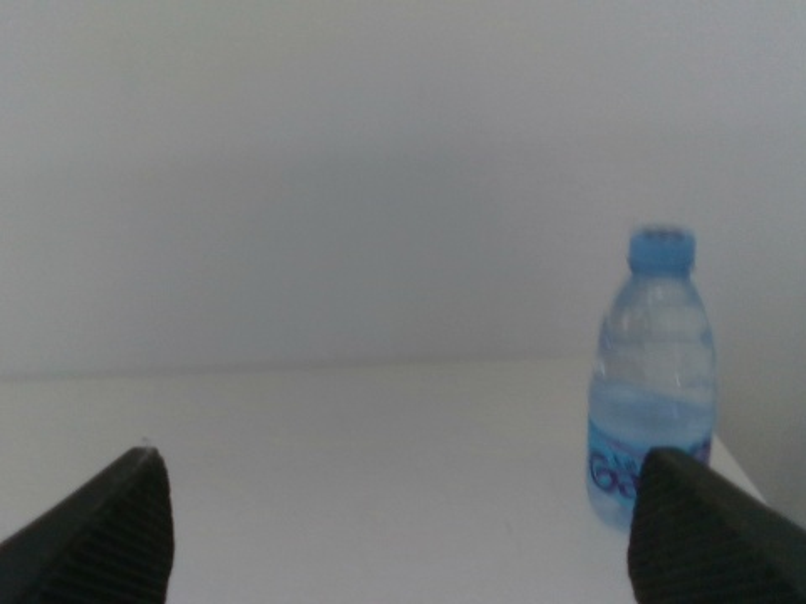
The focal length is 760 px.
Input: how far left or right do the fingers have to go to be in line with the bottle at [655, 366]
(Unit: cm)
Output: Right by 14.1cm.
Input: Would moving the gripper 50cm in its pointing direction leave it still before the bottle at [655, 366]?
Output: No.
